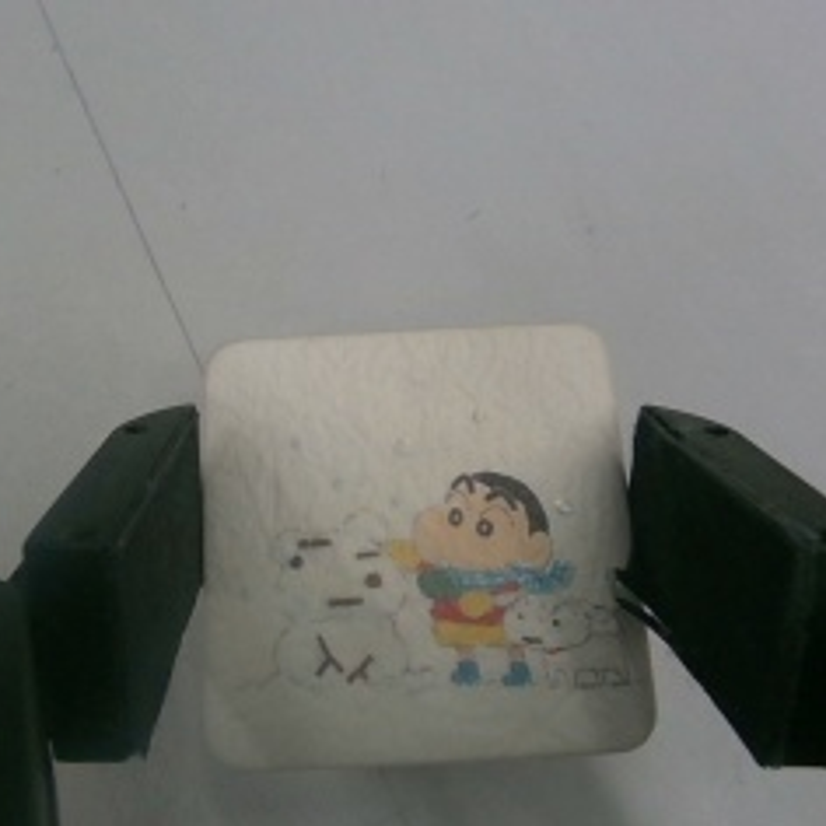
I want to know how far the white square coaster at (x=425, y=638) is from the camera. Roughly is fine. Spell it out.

Eight centimetres.

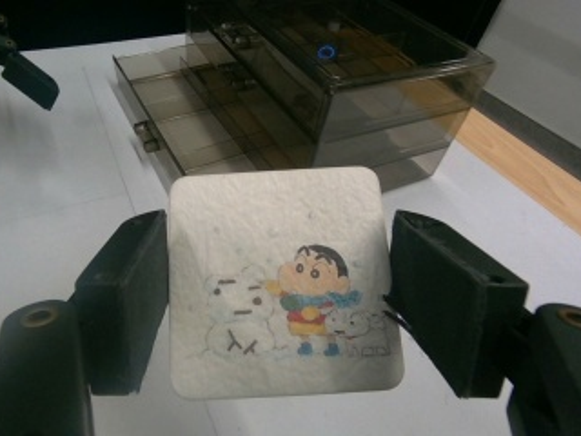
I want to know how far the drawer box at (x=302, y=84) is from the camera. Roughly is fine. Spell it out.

Twenty-three centimetres.

